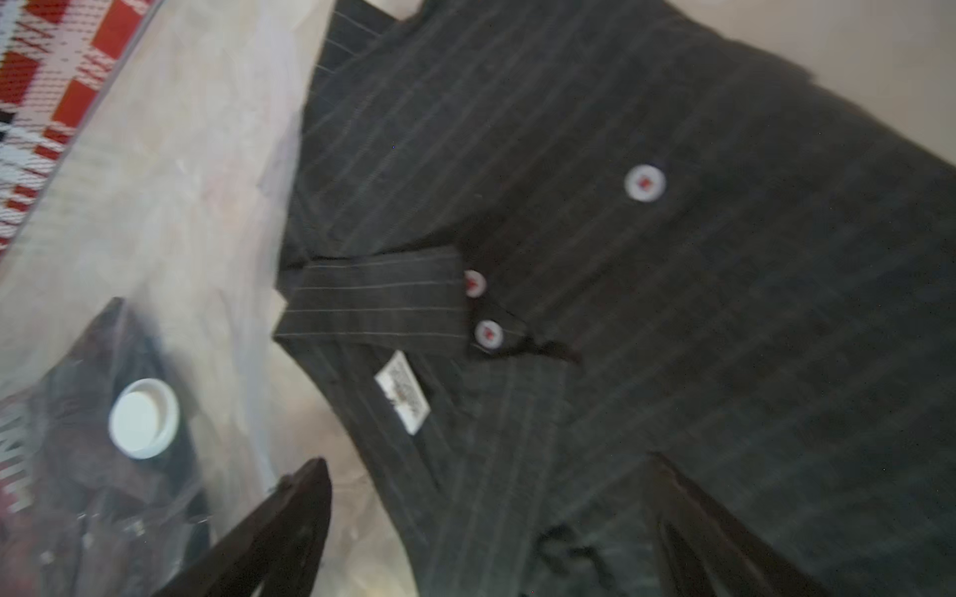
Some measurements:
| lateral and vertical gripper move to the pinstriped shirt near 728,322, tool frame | right: 9.0 centimetres, then up: 2.5 centimetres |
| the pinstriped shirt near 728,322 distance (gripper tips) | 10.3 centimetres |
